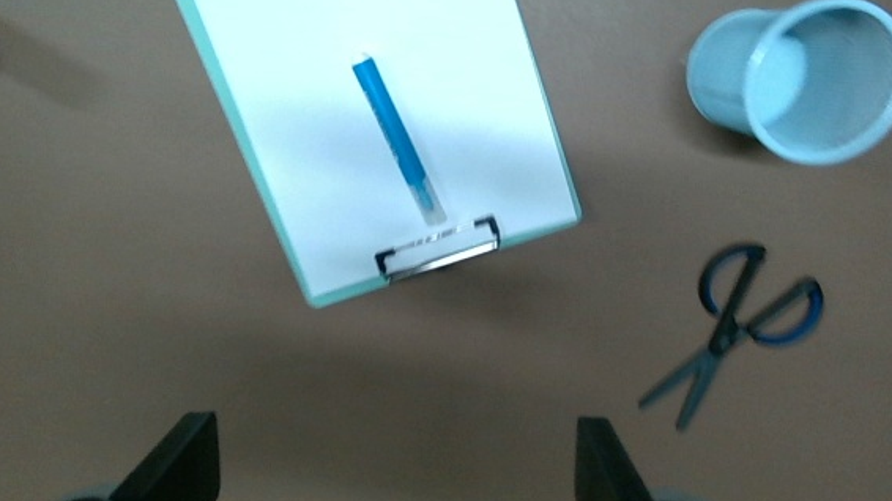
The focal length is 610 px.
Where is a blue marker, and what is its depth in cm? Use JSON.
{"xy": [367, 74], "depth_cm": 42.3}
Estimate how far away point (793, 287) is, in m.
0.46
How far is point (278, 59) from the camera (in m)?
0.43
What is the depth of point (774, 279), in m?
0.46
